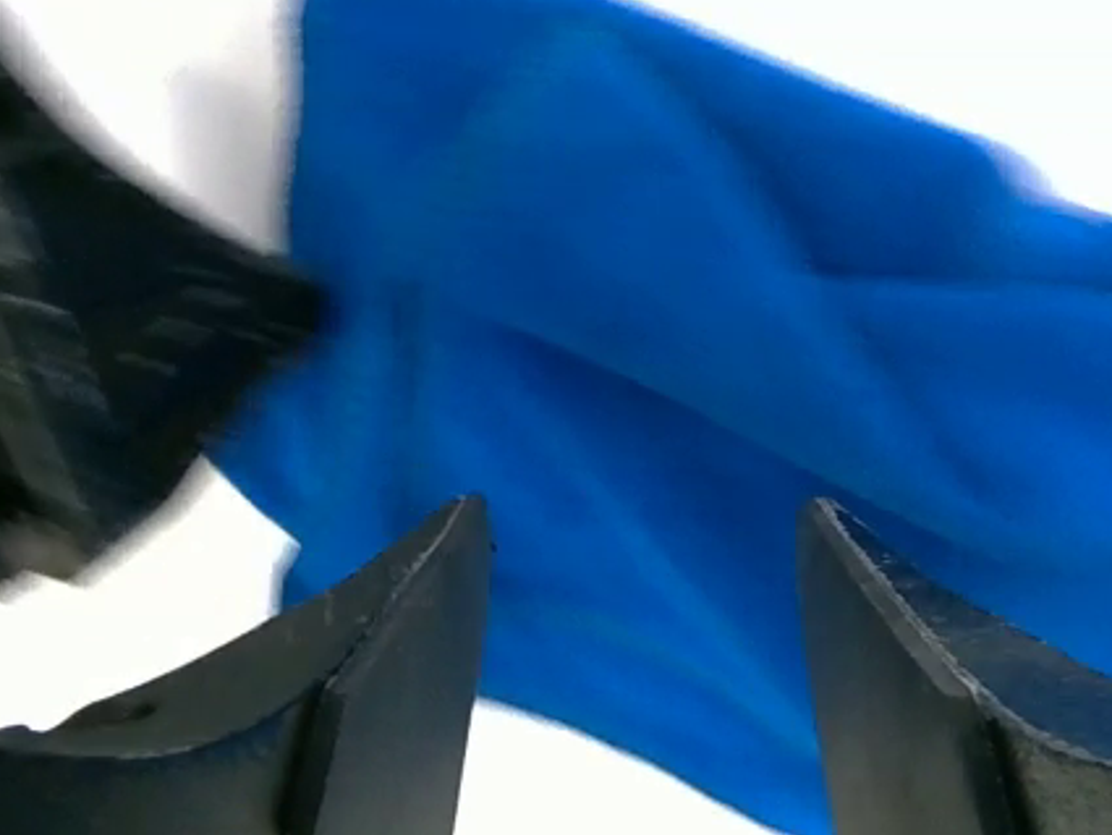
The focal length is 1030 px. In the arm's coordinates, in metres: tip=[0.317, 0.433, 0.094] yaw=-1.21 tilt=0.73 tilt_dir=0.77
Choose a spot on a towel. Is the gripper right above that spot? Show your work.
Towel: pixel (838, 412)
Spot straight below the gripper: (739, 435)
Error right in the image ≈ 0.020 m
Error up in the image ≈ 0.007 m
Image right, in the arm's axes = (cos(yaw), sin(yaw)) = (cos(-1.21), sin(-1.21)) = (0.353, -0.936)
Image up, in the arm's axes = (-sin(yaw), cos(yaw)) = (0.936, 0.353)
Move = error right * image right + error up * image up = 0.020 * (0.353, -0.936) + 0.007 * (0.936, 0.353) = (0.014, -0.016) m
New position = tip + move = (0.317, 0.433) + (0.014, -0.016) = (0.331, 0.417) m
Length of the move = sqrt(0.014^2 + (-0.016)^2) = 0.021 m
Lined up (within 0.02 m)? 0.021 >= 0.02, so no
